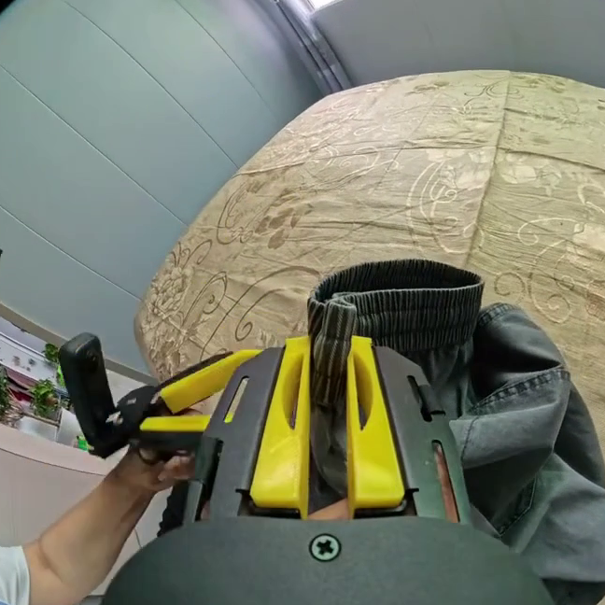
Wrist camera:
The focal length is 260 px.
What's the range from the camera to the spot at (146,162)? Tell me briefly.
Approximately 164 cm.
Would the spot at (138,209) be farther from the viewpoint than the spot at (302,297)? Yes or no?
yes
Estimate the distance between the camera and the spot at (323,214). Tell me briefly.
Somewhere near 74 cm.
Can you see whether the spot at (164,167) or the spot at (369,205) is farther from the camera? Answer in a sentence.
I'd go with the spot at (164,167).
